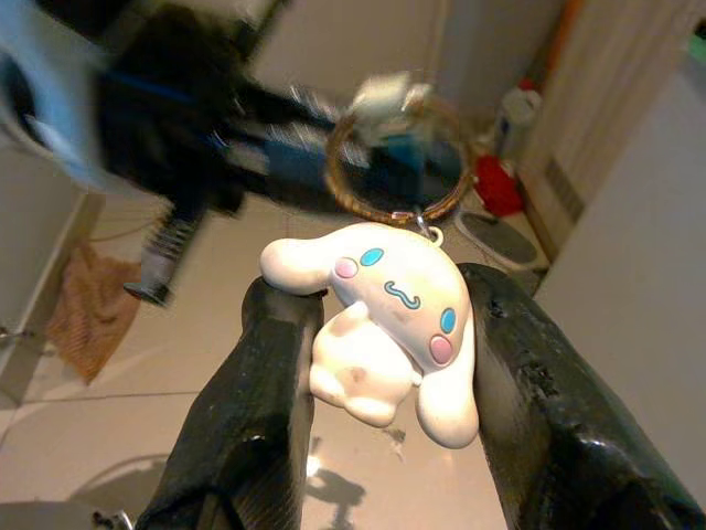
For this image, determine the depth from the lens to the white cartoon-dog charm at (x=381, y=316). That's 8.5 centimeters.
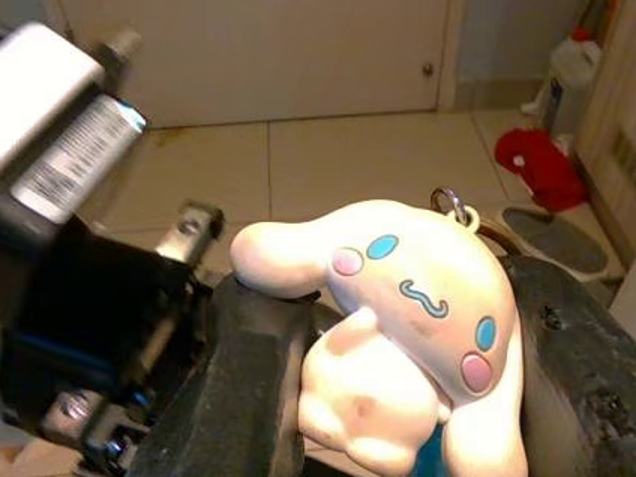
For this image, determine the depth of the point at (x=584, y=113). That's 112.6 centimeters.
